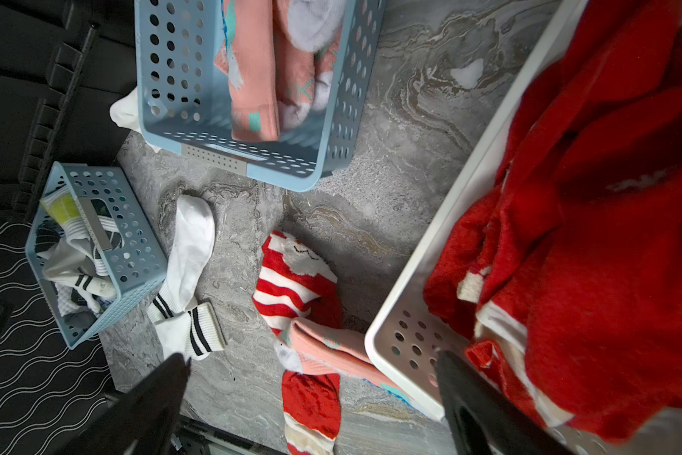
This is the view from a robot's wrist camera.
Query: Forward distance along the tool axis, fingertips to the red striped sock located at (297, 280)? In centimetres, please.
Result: 14.2 cm
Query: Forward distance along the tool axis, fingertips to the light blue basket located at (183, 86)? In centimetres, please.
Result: 25.2 cm
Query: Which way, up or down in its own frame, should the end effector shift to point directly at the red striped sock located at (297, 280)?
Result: down
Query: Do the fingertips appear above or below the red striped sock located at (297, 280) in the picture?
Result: below
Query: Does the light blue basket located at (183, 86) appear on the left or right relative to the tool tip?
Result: left
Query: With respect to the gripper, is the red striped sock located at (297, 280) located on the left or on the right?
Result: left
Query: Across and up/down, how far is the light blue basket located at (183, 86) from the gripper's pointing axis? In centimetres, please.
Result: left: 14.9 cm, up: 8.8 cm
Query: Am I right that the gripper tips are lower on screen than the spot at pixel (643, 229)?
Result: yes
